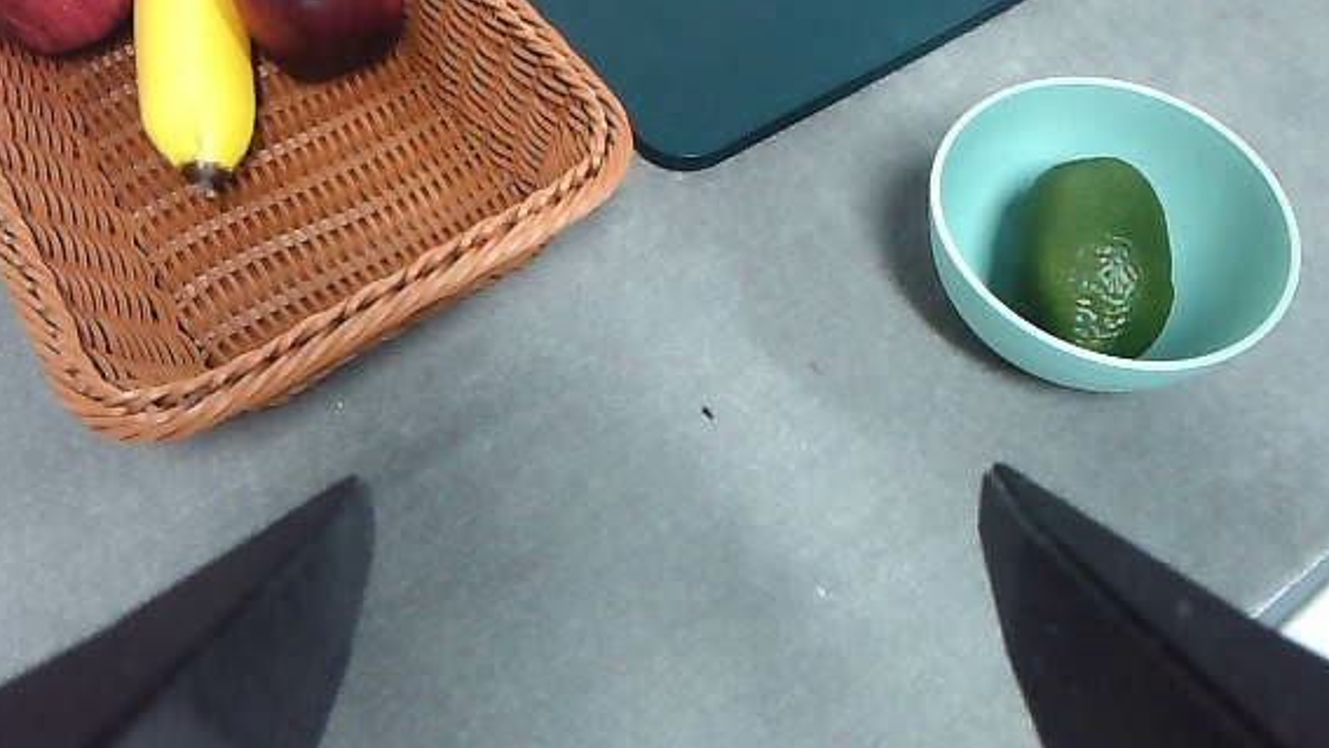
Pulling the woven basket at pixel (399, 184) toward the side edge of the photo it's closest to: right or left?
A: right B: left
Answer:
B
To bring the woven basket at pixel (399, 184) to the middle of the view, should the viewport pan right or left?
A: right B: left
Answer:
B
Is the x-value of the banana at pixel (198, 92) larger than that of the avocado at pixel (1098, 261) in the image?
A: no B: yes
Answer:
A
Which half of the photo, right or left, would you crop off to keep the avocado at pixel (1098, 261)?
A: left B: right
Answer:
A
